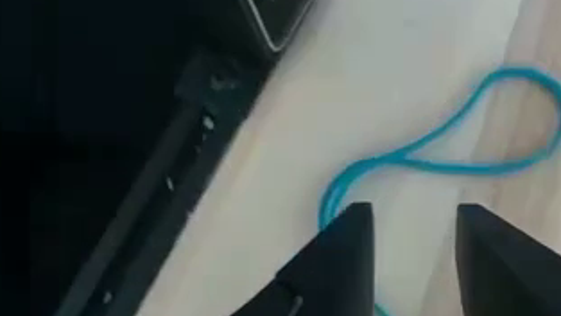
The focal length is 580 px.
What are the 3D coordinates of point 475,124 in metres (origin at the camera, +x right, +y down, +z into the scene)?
(0.059, -0.010, 0.169)

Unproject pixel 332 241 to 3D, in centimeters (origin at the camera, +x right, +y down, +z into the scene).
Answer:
(0.8, 1.2, 8.7)

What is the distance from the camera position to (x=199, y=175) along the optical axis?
0.584 ft

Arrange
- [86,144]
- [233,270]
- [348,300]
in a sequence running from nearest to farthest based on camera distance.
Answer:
[348,300] → [233,270] → [86,144]

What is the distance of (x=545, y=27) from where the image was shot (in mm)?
177

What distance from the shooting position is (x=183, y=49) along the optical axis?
0.621 feet

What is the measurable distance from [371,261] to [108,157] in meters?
0.35

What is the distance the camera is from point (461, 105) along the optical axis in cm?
17.2

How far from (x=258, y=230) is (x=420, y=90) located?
0.211 ft

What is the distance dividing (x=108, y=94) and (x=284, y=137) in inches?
10.67

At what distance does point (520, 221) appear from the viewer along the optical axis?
157 mm

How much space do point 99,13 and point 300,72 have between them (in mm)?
296

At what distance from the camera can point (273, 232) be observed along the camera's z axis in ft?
0.55

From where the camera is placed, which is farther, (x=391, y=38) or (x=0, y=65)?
(x=0, y=65)

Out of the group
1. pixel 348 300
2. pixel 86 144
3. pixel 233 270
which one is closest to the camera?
pixel 348 300

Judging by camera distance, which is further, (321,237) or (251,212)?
(251,212)

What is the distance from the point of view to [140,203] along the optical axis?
6.98 inches

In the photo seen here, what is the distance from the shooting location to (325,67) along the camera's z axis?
184 millimetres

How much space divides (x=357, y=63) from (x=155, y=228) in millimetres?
78

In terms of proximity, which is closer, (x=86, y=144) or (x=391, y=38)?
(x=391, y=38)

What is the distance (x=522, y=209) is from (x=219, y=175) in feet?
0.29

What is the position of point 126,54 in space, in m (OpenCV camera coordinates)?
(-0.106, -0.072, 0.427)

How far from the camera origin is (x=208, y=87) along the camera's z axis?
0.18 meters
